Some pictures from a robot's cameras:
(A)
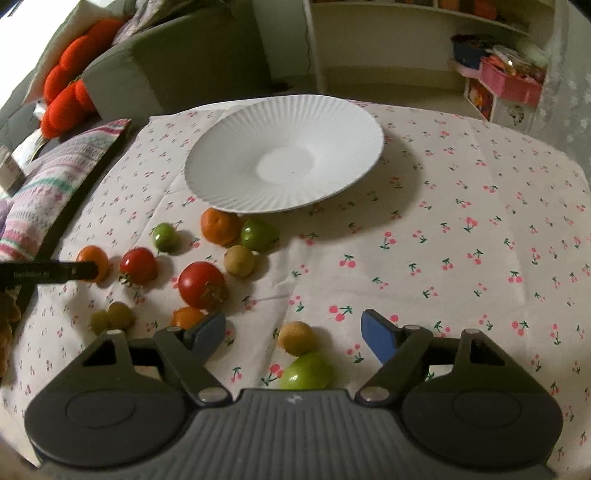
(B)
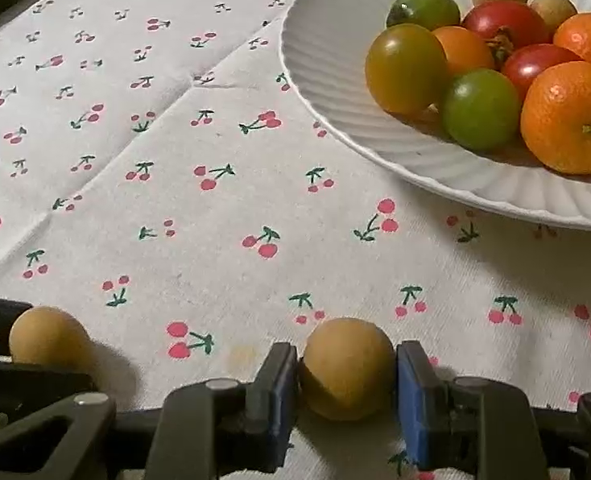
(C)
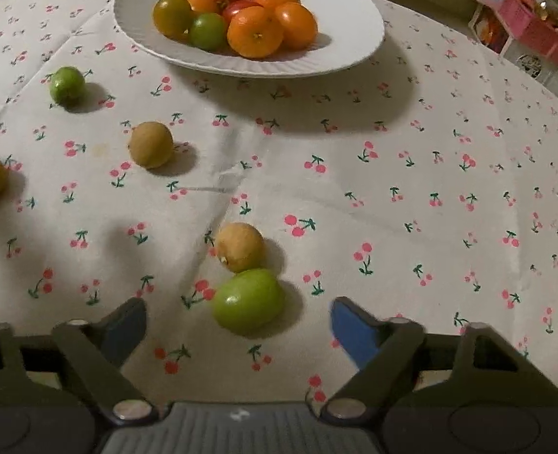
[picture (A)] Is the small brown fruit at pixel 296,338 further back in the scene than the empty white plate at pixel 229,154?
No
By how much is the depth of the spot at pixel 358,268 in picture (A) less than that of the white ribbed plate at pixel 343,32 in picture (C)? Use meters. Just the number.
0.035
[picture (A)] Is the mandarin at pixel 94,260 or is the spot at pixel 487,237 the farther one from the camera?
mandarin at pixel 94,260
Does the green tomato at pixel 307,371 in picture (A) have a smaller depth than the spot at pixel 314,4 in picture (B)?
Yes
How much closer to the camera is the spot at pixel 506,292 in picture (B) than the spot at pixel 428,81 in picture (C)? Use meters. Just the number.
0.112
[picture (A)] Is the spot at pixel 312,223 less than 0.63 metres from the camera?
Yes
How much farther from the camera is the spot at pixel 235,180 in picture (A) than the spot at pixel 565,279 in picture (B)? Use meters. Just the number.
0.099
